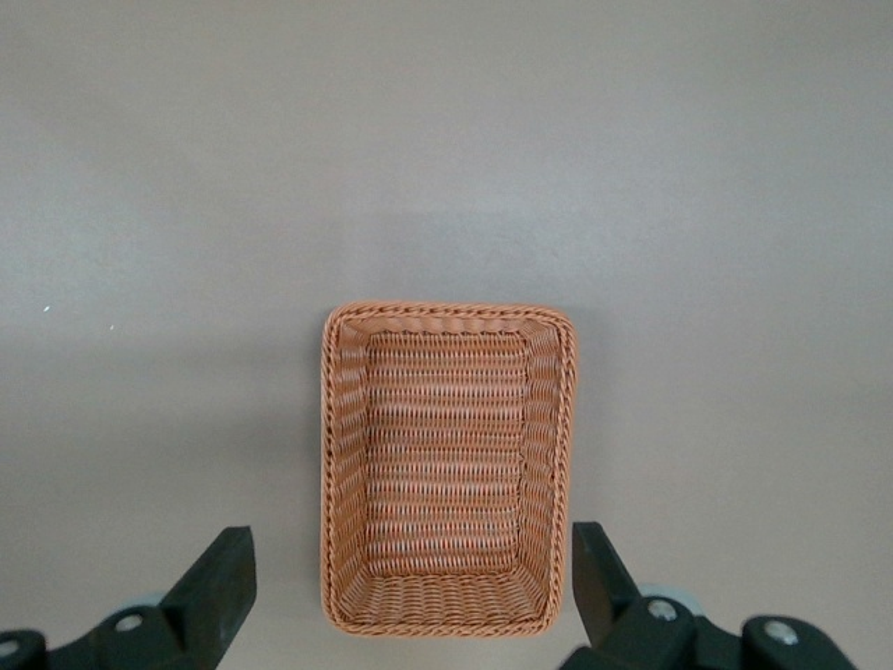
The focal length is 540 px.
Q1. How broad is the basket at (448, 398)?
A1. 0.243 m

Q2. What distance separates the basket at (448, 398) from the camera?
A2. 0.584 m

